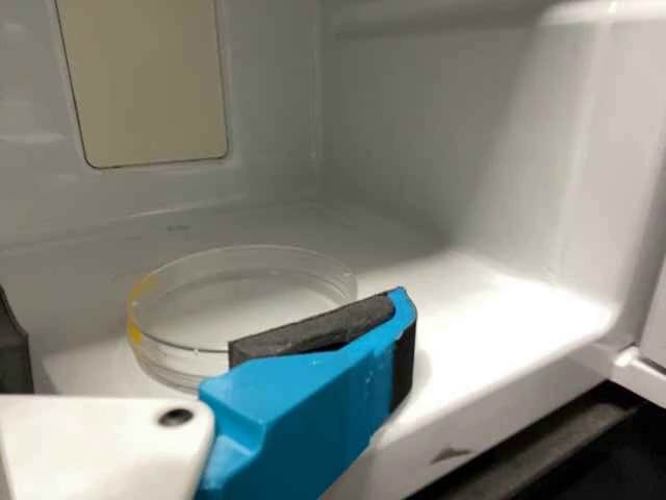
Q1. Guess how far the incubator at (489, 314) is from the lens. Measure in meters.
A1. 0.212 meters.

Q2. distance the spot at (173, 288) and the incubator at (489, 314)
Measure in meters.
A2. 0.148 meters.

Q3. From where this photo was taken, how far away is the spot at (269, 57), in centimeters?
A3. 37.0 centimeters.

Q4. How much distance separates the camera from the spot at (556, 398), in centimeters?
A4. 19.7 centimeters.

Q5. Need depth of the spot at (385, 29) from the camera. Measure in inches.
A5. 11.9 inches.

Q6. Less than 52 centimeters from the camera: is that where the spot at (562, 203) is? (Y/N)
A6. Y.

